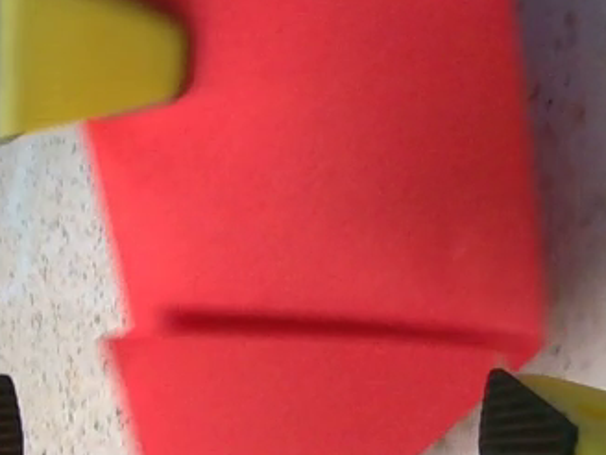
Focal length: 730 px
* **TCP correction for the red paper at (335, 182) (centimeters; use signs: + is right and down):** (+1.7, -0.3)
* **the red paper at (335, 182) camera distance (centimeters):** 14.1
